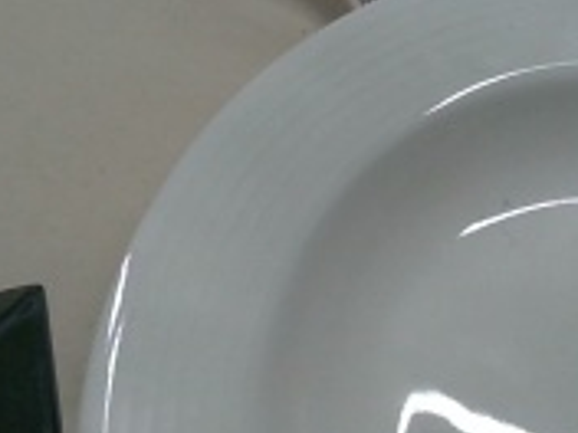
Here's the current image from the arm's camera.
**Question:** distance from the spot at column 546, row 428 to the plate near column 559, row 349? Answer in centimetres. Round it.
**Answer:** 2 cm.

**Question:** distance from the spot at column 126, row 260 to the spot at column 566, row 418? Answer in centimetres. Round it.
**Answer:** 9 cm.

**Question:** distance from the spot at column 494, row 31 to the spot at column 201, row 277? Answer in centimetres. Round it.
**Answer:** 8 cm.

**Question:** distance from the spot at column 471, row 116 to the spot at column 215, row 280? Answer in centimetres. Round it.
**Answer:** 7 cm.

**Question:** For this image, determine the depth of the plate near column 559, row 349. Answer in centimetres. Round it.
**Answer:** 15 cm.

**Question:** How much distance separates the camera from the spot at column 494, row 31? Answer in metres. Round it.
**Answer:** 0.16 m.

